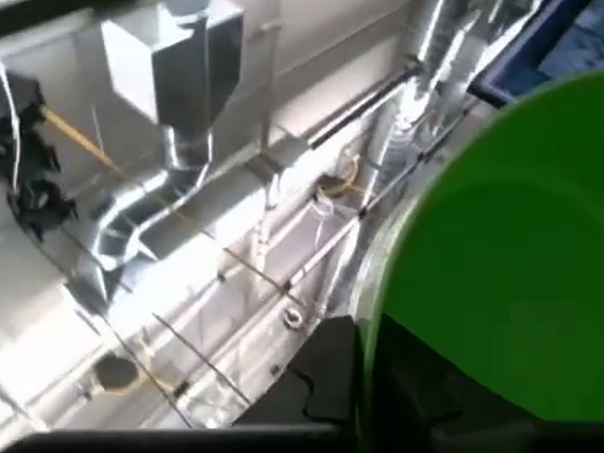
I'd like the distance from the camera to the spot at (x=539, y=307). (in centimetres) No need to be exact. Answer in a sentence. The distance between the lens and the spot at (x=539, y=307) is 13 centimetres.
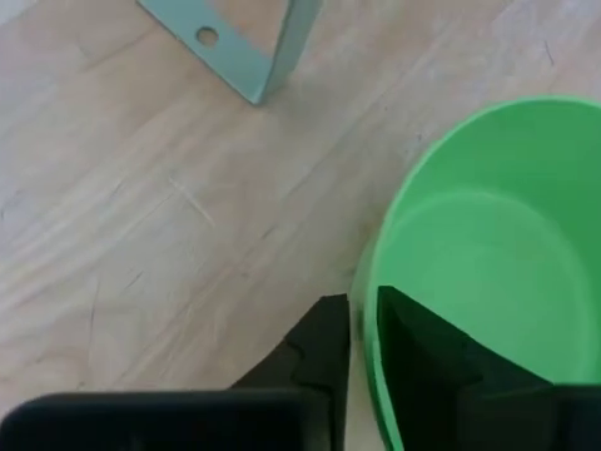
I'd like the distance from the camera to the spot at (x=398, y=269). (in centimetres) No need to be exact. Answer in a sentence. The distance between the lens and the spot at (x=398, y=269) is 12 centimetres.
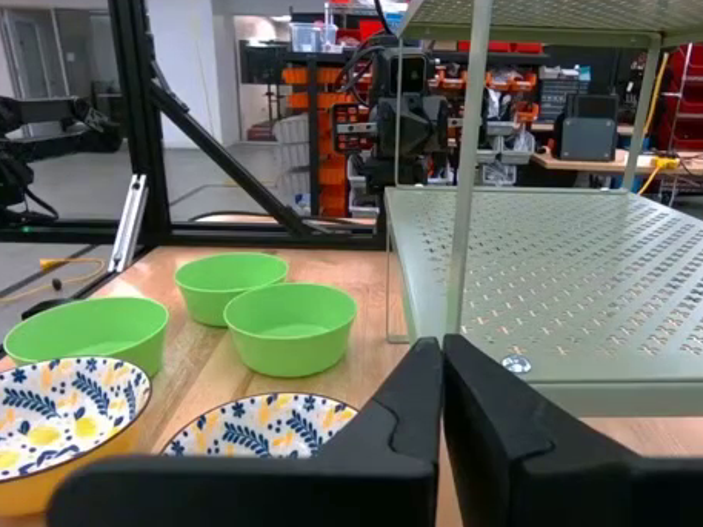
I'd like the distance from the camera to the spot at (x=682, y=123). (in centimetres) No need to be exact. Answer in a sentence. The distance between the lens and the spot at (x=682, y=123) is 400 centimetres.
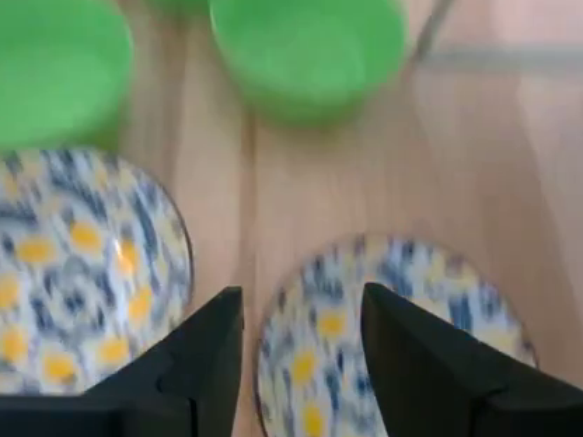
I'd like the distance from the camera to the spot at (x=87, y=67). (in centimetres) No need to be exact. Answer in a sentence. The distance between the lens and the spot at (x=87, y=67) is 28 centimetres.
